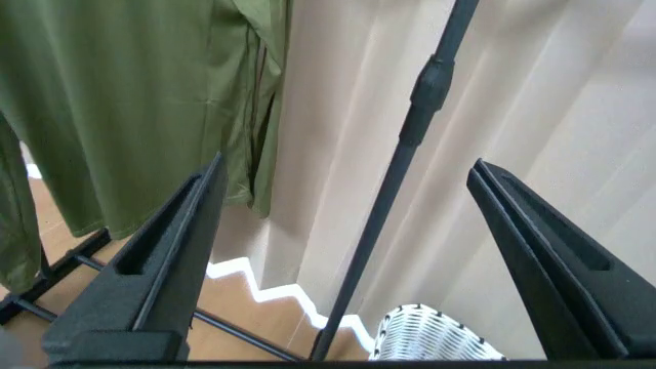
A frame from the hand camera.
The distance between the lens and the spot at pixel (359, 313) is 92.0 cm.
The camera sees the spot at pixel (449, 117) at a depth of 58.5 cm.
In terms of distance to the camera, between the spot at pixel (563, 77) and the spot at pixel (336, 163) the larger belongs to the spot at pixel (336, 163).
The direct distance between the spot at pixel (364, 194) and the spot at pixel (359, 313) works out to 38.6 cm.
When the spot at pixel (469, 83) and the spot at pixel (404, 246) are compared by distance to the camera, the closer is the spot at pixel (469, 83).
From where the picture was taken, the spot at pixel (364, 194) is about 72.7 cm away.
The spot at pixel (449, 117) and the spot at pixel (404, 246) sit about 32.8 cm from each other.
